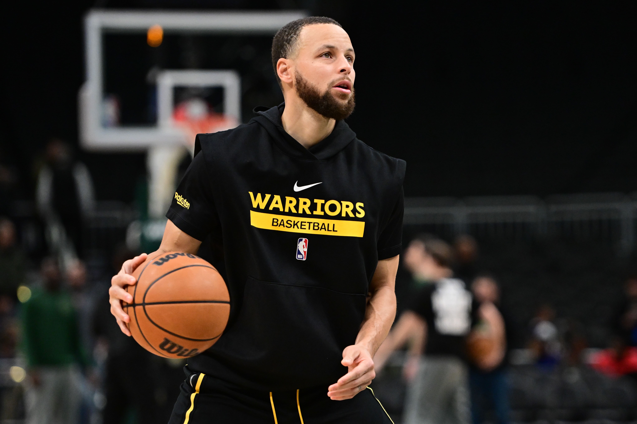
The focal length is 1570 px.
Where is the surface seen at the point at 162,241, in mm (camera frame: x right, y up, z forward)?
(-591, -111, 5969)

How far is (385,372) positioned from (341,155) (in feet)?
52.5

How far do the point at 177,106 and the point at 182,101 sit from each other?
32 cm

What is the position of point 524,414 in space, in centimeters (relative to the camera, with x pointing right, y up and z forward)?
(260, -255, 1981)

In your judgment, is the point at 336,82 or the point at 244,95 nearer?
the point at 336,82

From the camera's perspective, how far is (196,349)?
216 inches

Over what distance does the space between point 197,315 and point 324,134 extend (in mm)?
1055

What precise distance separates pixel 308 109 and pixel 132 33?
11706 millimetres

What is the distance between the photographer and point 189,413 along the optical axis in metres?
5.59

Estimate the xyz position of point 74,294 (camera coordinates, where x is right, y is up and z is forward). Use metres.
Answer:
(-2.99, -1.02, 19.25)

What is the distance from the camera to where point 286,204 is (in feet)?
18.8

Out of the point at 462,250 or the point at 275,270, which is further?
the point at 462,250

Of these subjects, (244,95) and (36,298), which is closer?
(36,298)

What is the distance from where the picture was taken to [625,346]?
19.9m

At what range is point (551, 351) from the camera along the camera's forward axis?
22516mm

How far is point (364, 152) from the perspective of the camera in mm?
6176

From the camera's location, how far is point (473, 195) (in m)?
36.3

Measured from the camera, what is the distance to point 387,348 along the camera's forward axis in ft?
52.6

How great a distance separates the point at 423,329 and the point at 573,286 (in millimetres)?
13088

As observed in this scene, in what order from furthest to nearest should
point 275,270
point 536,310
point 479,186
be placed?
point 479,186 > point 536,310 > point 275,270

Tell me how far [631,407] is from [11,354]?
784 centimetres

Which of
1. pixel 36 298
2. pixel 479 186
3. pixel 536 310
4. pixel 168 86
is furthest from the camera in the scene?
pixel 479 186

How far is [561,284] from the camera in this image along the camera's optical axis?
2941cm
